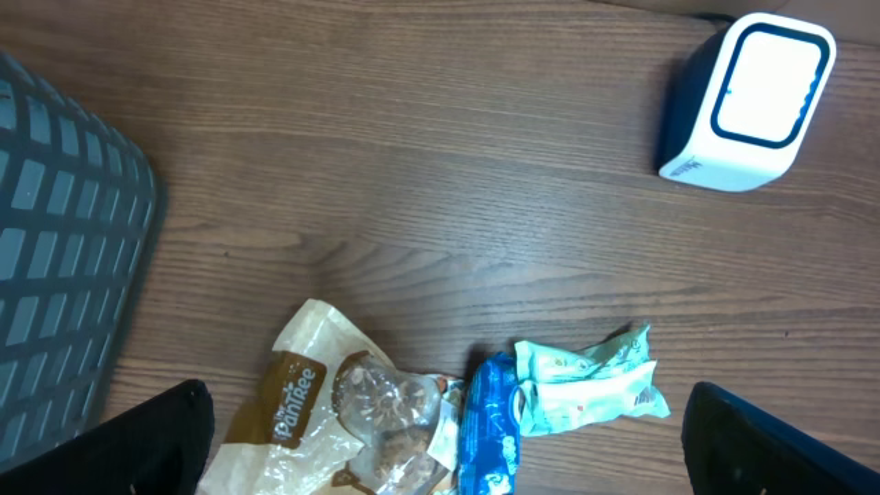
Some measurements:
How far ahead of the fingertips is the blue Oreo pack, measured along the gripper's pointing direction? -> ~7.2 inches
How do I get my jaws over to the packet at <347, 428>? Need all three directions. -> 2.9 inches left, 8.2 inches down and 7.1 inches forward
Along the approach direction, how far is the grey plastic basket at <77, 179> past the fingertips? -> ~7.3 inches
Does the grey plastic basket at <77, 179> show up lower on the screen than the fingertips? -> no
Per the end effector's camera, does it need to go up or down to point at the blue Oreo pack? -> down
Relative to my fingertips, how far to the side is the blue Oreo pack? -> 1.5 inches right
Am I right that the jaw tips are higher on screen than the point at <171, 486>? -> yes
